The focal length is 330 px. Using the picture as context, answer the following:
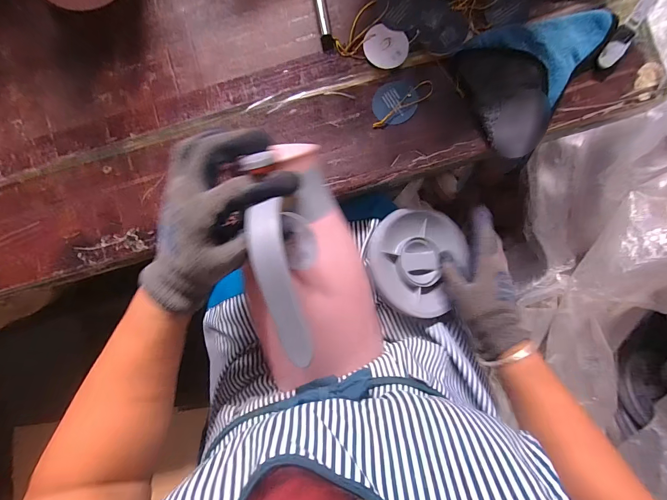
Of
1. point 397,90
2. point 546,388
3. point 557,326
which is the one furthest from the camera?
point 557,326

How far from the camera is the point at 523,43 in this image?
376 mm

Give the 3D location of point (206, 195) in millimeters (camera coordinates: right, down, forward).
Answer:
(-96, -42, 252)

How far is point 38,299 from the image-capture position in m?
1.03

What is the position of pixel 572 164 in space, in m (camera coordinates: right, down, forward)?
(0.384, -0.138, 0.535)

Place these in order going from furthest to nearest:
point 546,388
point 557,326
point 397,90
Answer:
point 557,326, point 397,90, point 546,388

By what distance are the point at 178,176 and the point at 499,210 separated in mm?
719

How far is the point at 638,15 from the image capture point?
0.38 meters

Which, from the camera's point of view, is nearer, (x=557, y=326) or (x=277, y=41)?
(x=277, y=41)

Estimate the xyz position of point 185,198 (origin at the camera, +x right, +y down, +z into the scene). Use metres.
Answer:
(-0.114, -0.039, 0.257)

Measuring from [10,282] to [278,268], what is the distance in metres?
0.38

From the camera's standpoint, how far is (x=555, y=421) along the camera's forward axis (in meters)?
0.34

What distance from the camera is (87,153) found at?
39.7cm

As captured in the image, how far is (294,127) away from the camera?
1.285 feet

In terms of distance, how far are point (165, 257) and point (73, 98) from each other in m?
0.28

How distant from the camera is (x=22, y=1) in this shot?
0.41 m

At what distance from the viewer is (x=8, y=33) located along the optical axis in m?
0.41

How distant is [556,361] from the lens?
1.710 ft

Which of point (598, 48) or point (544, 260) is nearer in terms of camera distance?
point (598, 48)

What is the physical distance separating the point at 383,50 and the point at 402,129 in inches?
3.63

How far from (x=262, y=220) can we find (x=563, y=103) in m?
0.38

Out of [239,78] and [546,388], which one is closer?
[546,388]

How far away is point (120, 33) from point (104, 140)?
0.13 meters
